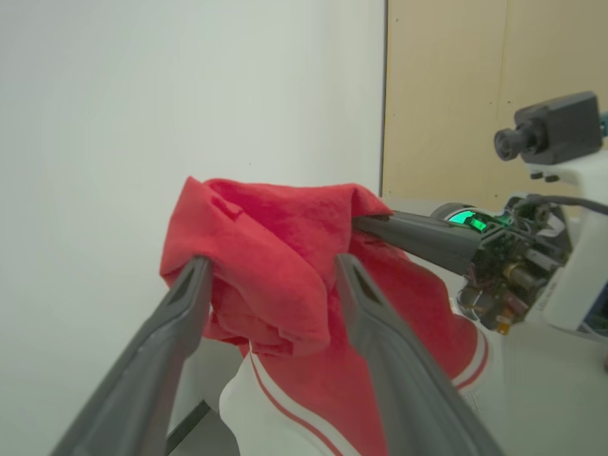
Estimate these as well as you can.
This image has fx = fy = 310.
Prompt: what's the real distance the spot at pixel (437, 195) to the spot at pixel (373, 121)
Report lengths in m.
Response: 0.575 metres

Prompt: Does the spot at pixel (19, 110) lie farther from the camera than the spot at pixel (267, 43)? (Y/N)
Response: N

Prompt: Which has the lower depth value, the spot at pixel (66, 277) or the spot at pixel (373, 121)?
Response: The spot at pixel (66, 277)

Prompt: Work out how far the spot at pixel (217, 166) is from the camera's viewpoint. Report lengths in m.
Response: 0.717 metres

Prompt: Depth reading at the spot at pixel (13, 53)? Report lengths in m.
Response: 0.348 metres

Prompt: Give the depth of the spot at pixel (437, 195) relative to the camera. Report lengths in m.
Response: 1.857 metres

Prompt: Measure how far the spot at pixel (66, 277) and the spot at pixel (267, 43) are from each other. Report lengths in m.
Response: 0.750 metres

